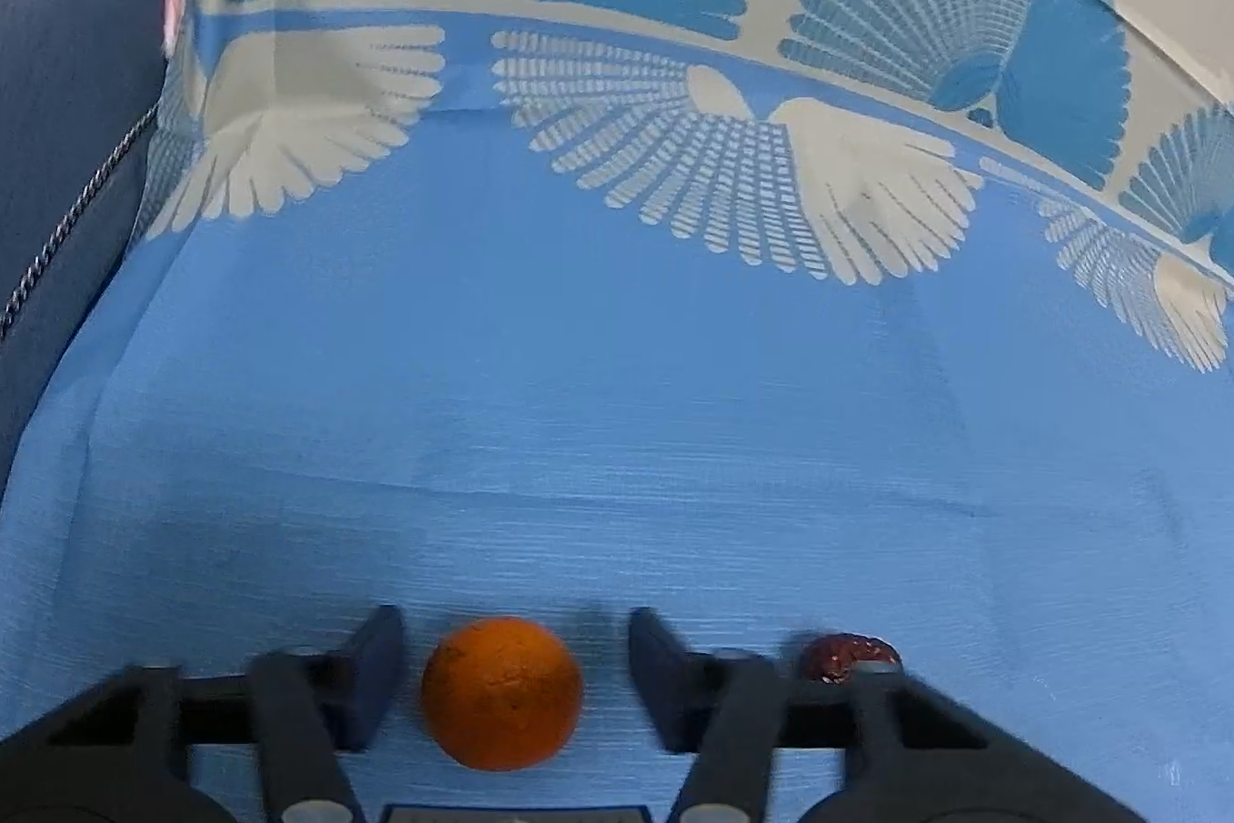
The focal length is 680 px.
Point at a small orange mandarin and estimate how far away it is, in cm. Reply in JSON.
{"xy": [502, 693], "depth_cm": 14.2}
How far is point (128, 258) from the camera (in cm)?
24.7
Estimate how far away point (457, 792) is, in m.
0.155
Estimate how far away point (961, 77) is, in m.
0.287
